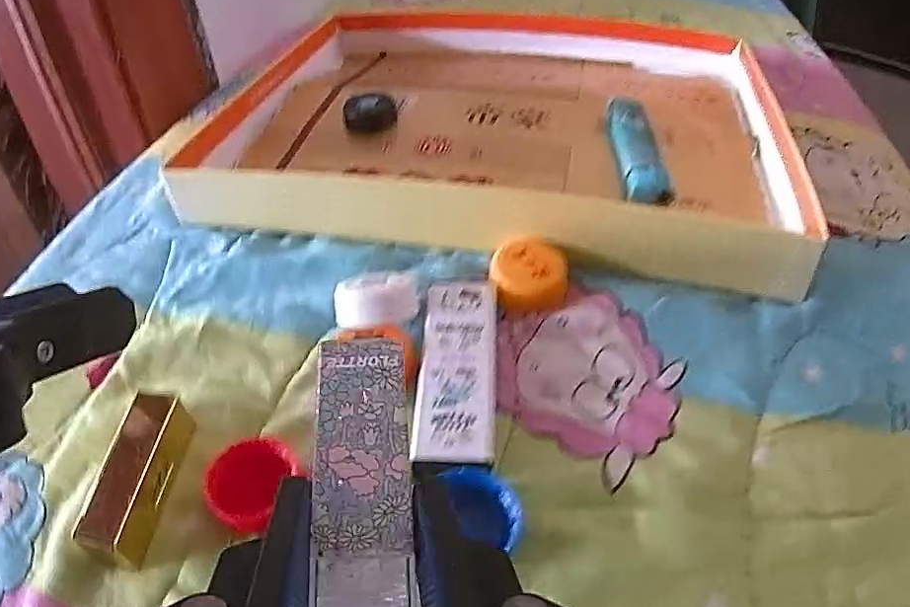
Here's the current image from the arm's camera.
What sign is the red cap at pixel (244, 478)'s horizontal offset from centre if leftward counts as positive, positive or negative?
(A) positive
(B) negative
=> (A) positive
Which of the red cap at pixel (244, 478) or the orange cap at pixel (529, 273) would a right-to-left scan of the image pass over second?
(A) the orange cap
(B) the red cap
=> (B) the red cap
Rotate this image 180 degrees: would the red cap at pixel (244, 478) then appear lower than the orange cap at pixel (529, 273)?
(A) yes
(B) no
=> (B) no
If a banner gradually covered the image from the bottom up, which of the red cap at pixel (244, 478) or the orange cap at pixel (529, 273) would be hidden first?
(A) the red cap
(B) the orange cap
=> (A) the red cap
